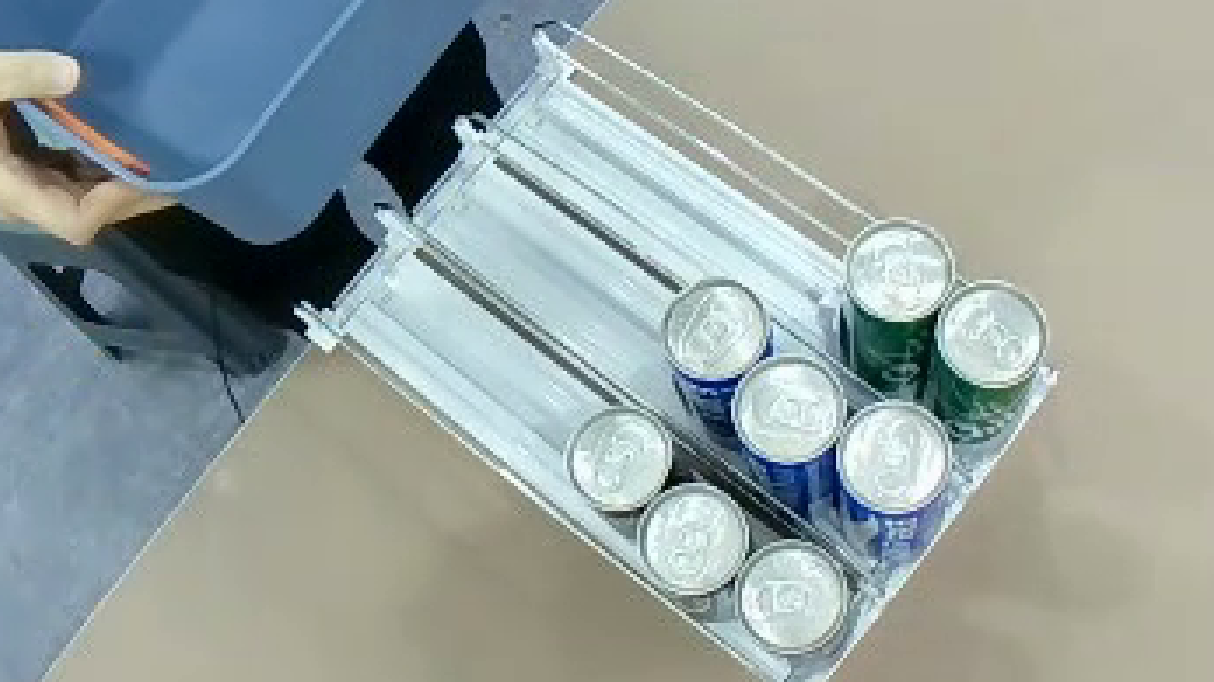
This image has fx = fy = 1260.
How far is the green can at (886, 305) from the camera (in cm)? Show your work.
True span ≈ 4.4 cm
Endpoints: (844, 294), (935, 318)
Apparent span = √((935 − 844)² + (318 − 294)²) = 94 px
Distance = focal length × true span / apparent span = 1260 × 4.4 / 94 = 59.0 cm
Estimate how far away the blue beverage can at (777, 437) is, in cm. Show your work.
True span ≈ 4.6 cm
Endpoints: (736, 437), (837, 437)
Apparent span = 837 − 736 = 101 px
Distance = focal length × true span / apparent span = 1260 × 4.6 / 101 = 57.4 cm
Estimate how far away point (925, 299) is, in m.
0.560
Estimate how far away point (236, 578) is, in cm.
75.7
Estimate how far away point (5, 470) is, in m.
1.855
